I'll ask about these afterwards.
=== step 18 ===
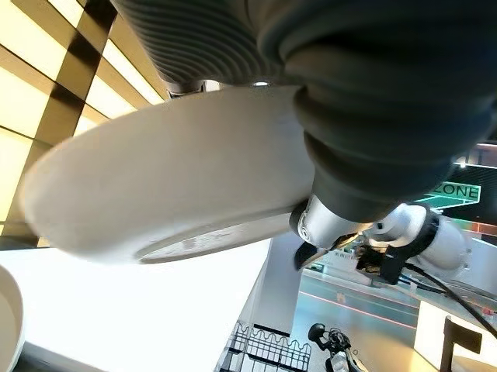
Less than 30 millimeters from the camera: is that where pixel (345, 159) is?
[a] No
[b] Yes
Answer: [a]
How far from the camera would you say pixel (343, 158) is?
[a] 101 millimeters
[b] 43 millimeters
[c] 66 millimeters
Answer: [c]
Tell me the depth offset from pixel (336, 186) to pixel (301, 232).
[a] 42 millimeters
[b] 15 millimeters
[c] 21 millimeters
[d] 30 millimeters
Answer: [a]
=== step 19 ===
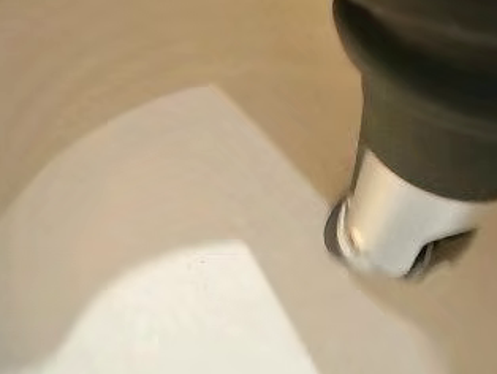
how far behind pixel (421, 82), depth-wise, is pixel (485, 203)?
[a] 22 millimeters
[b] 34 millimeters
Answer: [b]
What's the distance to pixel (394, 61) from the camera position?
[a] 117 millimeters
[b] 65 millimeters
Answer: [b]
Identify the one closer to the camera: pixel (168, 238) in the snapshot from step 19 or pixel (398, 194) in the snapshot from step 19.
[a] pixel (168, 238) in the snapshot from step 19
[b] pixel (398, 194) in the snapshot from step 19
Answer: [b]
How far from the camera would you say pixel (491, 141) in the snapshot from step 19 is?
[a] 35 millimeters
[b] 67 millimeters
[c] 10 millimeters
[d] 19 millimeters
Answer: [b]
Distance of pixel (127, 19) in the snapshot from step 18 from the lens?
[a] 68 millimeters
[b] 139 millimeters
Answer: [a]
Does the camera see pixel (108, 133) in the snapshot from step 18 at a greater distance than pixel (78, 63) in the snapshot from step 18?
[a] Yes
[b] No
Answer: [b]
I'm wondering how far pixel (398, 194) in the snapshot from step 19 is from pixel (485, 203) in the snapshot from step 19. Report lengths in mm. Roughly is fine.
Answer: 15 millimeters
